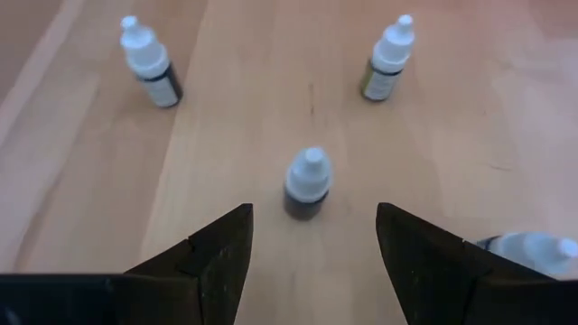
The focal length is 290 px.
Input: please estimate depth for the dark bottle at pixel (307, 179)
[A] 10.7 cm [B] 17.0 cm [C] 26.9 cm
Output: [A]
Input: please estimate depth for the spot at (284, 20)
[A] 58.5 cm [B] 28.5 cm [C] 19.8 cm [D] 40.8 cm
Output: [C]
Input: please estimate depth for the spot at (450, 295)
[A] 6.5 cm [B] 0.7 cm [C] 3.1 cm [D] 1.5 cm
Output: [A]
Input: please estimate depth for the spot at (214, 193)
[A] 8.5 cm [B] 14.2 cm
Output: [B]
